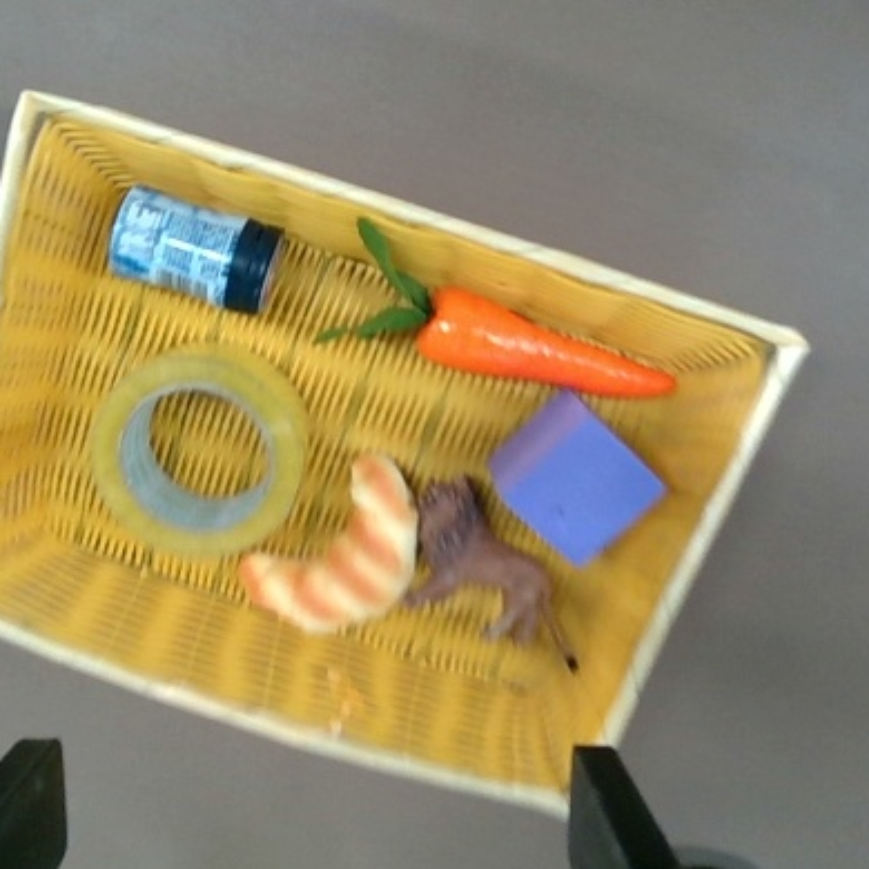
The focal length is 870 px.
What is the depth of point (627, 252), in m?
0.465
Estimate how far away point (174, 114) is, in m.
0.455
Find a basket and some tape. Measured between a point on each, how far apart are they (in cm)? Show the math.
Basket: at (408, 694), depth ≈ 51.0 cm
Tape: at (177, 520), depth ≈ 47.2 cm
Offset in the image plane ≈ 16.6 cm
Depth offset = 51.0 - 47.2 = 3.8 cm
Total distance = √(offset in the image plane² + depth offset²) = √(16.6² + 3.8²) = 17.0 cm
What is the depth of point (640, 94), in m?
0.443
